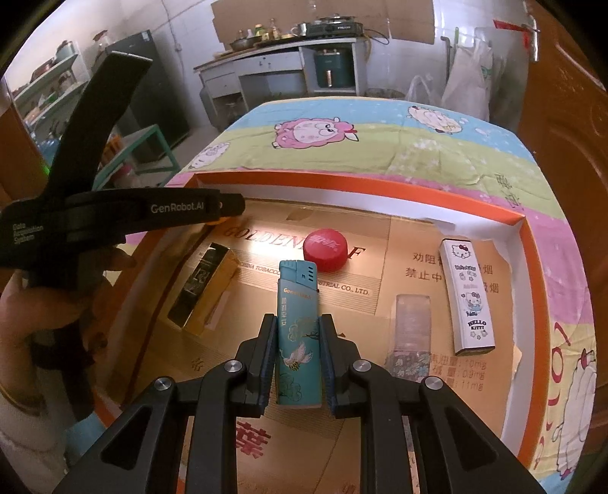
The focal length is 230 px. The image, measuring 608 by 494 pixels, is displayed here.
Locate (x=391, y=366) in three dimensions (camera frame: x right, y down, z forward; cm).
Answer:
(4.4, 5.1, 9.8)

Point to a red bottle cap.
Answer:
(326, 249)

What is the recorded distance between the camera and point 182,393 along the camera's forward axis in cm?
6.5

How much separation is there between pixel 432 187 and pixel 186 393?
0.24 m

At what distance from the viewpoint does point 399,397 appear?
0.07 m

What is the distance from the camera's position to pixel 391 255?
153 millimetres

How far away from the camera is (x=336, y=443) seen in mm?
95

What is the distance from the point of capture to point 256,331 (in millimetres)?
137

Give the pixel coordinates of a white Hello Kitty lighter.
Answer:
(467,296)

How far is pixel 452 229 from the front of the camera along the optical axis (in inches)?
6.03

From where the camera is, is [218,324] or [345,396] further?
[218,324]

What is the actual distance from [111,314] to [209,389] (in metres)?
0.15

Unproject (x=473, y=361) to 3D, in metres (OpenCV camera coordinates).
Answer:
(0.102, 0.060, 0.100)

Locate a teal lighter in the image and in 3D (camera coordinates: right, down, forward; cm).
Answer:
(297, 331), at (-0.1, 3.6, 11.7)

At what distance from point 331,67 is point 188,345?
1.63m

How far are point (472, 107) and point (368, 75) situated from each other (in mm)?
905

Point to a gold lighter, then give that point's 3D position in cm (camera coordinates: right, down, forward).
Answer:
[203, 289], at (-5.9, 1.8, 13.6)

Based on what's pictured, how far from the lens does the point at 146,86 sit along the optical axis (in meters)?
1.49

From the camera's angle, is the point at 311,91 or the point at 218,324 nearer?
the point at 218,324

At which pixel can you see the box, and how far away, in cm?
[342,181], 16.6 cm

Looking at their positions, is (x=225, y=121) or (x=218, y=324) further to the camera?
(x=225, y=121)

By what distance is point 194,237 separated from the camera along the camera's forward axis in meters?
0.20

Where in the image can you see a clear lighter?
[412,331]
